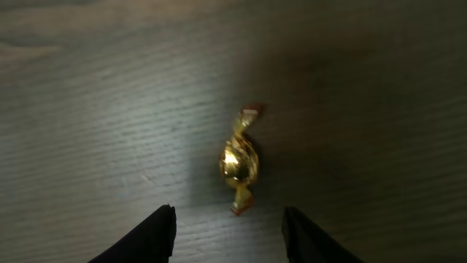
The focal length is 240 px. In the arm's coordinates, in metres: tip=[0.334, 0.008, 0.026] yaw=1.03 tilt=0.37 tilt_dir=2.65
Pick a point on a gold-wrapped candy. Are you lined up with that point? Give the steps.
Gold-wrapped candy: pixel (238, 163)
Where the gripper would land: (234, 182)
Gap right in the picture: about 0.003 m
Gap up in the picture: about 0.011 m
Picture right, in the arm's axes = (cos(yaw), sin(yaw)) = (cos(1.03), sin(1.03)) = (0.515, 0.857)
Picture up, in the arm's axes = (-sin(yaw), cos(yaw)) = (-0.857, 0.515)
Move = gap right * picture right + gap up * picture up = 0.003 * (0.515, 0.857) + 0.011 * (-0.857, 0.515) = (-0.008, 0.008) m
Target = tip + move = (0.334, 0.008) + (-0.008, 0.008) = (0.326, 0.016) m
Length of the move = sqrt((-0.008)^2 + 0.008^2) = 0.011 m
Lined up (within 0.02 m)? 0.011 < 0.02, so yes
